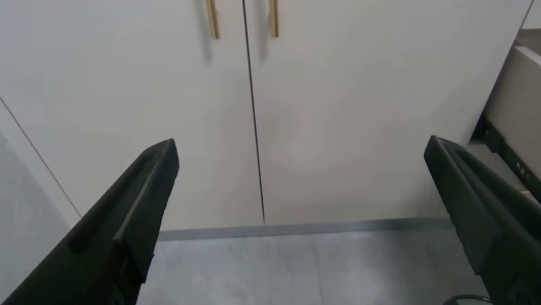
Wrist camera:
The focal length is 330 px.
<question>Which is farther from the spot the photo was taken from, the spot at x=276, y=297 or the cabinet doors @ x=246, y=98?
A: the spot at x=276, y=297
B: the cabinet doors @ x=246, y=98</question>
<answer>A: the spot at x=276, y=297</answer>
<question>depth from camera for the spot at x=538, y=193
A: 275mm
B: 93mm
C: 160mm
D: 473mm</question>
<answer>D: 473mm</answer>
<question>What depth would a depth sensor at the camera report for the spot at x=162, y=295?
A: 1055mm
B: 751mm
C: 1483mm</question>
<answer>B: 751mm</answer>
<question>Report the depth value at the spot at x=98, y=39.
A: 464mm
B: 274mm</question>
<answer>A: 464mm</answer>
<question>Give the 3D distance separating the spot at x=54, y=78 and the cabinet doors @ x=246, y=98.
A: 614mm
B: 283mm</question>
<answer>B: 283mm</answer>
